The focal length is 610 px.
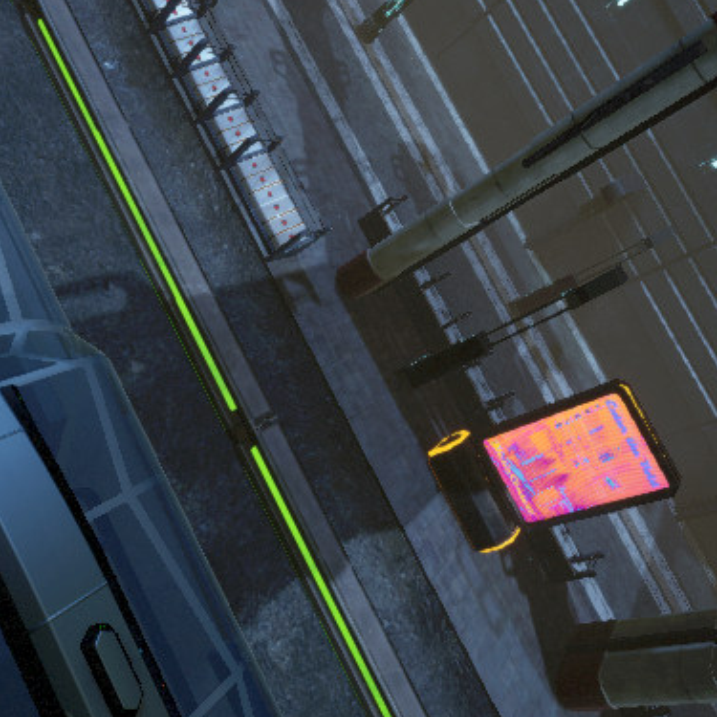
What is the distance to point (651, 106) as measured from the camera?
9.86 m

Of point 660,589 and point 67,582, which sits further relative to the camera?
point 660,589

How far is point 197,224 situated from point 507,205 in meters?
6.83

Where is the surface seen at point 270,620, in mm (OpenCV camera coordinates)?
(-1557, 4639, 11654)

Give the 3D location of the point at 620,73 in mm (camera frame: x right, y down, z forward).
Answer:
(9623, -10487, 21117)

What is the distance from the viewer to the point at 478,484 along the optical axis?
46.7ft

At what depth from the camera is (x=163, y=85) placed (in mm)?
13434

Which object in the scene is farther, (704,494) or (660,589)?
(704,494)

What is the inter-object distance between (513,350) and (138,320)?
12.3 m

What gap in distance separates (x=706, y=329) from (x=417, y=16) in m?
17.1

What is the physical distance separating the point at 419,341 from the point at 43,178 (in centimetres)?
947

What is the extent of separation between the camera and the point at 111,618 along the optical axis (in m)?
3.79

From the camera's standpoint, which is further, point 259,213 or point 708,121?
point 708,121

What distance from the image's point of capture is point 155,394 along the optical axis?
1162cm

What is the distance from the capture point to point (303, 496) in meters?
12.2

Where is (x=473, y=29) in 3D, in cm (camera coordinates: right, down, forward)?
(464, -1331, 2325)

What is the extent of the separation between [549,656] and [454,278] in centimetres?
1042

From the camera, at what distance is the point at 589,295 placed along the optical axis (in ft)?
39.4

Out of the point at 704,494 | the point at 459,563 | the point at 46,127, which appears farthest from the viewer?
the point at 704,494

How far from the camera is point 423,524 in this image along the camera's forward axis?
1378 centimetres

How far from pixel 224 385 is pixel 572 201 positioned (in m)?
16.7

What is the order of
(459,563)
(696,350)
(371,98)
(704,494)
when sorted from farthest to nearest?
1. (704,494)
2. (696,350)
3. (371,98)
4. (459,563)

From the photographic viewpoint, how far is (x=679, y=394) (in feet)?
76.5
